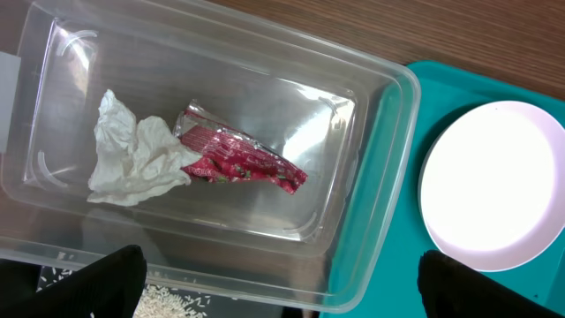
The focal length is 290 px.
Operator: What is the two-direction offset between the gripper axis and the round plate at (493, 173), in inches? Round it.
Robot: 9 inches right and 3 inches down
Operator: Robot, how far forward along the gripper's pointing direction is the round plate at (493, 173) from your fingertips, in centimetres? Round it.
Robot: roughly 21 centimetres
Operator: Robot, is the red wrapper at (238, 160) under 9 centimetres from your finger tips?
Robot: no
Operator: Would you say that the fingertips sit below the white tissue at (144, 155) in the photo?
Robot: yes
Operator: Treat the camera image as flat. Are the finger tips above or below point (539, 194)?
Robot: below
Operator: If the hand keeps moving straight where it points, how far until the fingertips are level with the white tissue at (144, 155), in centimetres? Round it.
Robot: roughly 14 centimetres
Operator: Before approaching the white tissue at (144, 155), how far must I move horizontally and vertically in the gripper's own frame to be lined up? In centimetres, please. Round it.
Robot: 12 centimetres left and 3 centimetres down
